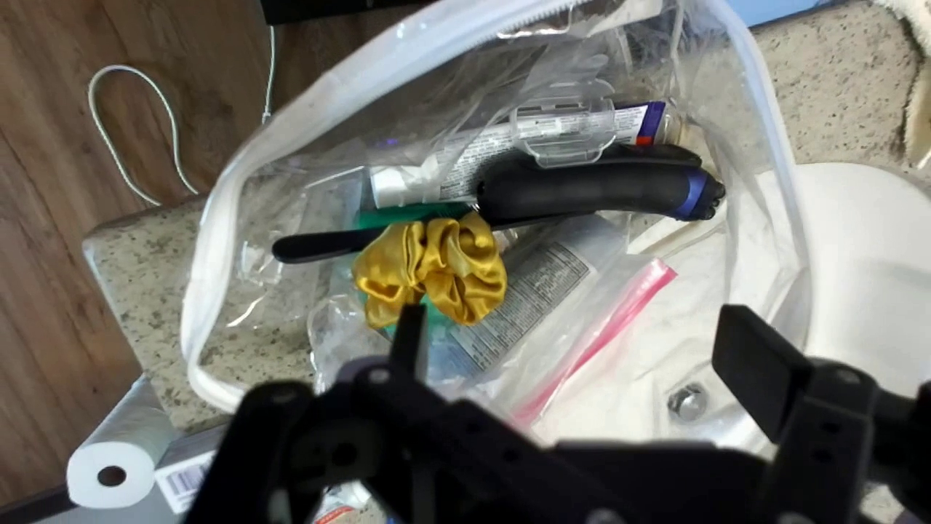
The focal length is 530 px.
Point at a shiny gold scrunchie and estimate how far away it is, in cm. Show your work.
Pixel: (437, 270)
Endpoints: (356, 285), (503, 264)
Size in the image = sqrt((503 - 356)**2 + (285 - 264)**2) = 148 px
Real size ~ 8.2 cm
Depth = focal length * real size / size in the image = 530 * 8.2 / 148 = 29.4 cm
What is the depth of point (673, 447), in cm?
9.7
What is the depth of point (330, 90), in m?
0.187
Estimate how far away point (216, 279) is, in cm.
24.4
